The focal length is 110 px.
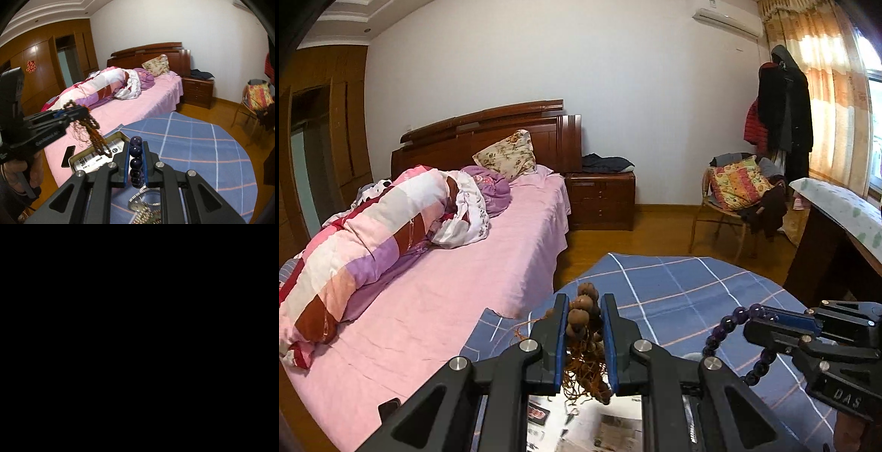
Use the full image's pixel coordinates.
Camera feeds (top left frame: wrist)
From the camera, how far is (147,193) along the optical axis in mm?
203

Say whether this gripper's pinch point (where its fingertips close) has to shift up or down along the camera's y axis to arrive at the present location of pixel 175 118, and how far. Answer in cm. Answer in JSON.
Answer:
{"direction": "up", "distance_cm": 3.3}

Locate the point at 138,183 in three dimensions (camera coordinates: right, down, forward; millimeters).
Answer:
(5, 79, 111)

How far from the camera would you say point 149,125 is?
0.406 meters

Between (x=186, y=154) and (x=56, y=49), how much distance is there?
2860mm

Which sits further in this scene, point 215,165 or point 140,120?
point 140,120

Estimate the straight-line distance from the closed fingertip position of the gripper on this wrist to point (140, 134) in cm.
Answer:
25.1

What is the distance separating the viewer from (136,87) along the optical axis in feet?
3.538

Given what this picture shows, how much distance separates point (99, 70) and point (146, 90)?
8.258 feet

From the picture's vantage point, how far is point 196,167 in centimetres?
22.7

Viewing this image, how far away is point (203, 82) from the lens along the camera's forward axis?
126.6 centimetres

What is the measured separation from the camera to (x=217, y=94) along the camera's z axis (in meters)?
1.493

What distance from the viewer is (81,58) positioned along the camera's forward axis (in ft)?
7.612

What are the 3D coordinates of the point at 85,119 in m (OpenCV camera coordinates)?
(-0.091, 0.004, 0.182)

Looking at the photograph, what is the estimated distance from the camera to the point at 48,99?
75.39 inches

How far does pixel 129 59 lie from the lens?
6.629 feet

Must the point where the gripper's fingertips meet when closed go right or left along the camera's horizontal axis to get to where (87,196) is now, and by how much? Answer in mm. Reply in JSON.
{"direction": "left", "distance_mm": 35}

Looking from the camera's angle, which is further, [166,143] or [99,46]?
[99,46]

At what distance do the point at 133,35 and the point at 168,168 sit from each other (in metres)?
2.532

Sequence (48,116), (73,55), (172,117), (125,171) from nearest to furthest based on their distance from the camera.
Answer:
(125,171) → (48,116) → (172,117) → (73,55)

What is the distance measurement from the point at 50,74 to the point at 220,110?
142.27 inches

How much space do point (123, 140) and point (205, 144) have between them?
10.99 inches

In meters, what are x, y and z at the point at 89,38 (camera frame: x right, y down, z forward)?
(-1.364, -2.435, 2.338)

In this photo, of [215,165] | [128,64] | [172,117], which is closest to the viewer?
[215,165]

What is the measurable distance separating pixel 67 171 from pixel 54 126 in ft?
1.638

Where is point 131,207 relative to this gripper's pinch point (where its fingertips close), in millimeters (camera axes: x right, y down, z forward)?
(-6, 159, 38)
